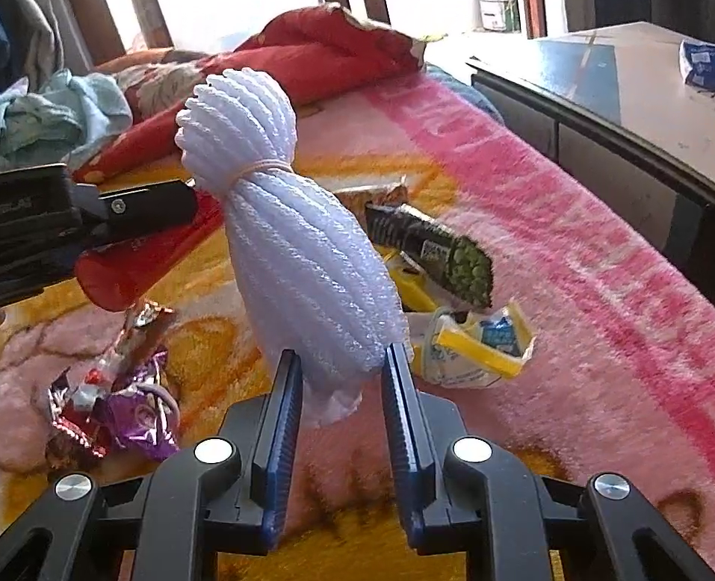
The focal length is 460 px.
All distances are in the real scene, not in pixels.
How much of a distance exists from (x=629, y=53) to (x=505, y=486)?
1.118 meters

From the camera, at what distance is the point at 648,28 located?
0.960 metres

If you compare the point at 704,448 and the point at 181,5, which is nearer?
the point at 704,448

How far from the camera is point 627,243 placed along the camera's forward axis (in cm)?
23.7

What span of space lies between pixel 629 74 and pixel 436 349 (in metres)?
0.882

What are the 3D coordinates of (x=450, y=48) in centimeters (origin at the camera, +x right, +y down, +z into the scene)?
(56.2, -141.5, 241.0)

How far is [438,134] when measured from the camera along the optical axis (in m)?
0.375

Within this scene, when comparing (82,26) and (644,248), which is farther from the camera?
(82,26)

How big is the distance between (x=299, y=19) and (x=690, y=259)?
64.6 centimetres

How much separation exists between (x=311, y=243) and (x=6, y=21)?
1298mm

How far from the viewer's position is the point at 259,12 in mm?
1384

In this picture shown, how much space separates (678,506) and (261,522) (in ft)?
0.530

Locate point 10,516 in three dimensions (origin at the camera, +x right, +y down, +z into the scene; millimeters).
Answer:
(-185, 129, 175)

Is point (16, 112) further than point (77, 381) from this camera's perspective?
Yes

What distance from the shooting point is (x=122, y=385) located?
220mm

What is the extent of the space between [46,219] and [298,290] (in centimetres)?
7.3

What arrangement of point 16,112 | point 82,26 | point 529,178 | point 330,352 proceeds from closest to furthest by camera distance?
point 330,352 < point 529,178 < point 16,112 < point 82,26

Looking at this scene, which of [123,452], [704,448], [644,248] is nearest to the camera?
[704,448]

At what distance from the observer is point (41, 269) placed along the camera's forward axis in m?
0.158

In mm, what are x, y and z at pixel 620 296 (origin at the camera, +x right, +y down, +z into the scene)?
(139, 5, 215)

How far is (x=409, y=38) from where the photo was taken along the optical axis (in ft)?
1.515

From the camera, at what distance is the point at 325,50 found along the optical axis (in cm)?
48.8

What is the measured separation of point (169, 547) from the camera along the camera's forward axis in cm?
5.7
